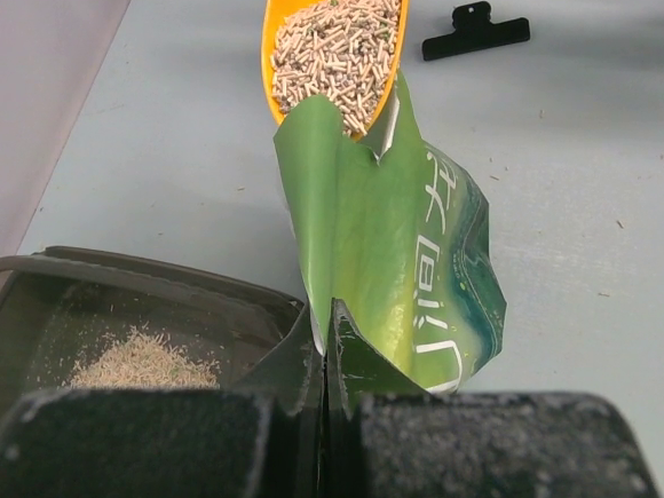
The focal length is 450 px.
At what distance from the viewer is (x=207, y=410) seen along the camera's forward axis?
1.44 inches

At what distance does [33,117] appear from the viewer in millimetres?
530

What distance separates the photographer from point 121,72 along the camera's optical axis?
1.875 feet

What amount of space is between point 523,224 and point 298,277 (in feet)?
0.688

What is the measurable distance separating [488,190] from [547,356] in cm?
15.0

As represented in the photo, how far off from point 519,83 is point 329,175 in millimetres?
351

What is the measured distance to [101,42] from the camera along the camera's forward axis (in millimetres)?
589

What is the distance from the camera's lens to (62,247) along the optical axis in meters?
0.442

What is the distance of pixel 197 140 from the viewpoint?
0.508 metres

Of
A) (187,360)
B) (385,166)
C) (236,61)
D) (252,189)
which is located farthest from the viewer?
(236,61)

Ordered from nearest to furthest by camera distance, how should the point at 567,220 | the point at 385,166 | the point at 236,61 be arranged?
the point at 385,166, the point at 567,220, the point at 236,61

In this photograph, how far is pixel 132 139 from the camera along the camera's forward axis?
0.536 metres

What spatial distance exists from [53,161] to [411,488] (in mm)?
653

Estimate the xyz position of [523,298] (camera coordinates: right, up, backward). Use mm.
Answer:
(160, -41, -373)

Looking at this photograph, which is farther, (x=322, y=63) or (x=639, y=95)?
(x=639, y=95)

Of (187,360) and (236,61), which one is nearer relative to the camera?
(187,360)

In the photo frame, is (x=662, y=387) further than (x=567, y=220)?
No

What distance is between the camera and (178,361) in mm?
433

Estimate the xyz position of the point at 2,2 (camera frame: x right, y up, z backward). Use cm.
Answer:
(-35.6, 26.6, -47.6)

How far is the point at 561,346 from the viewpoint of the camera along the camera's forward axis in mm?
357

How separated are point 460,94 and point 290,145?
331 mm

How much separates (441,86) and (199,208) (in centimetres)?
28.1

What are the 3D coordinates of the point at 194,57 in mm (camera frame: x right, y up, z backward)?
(-169, 235, -542)
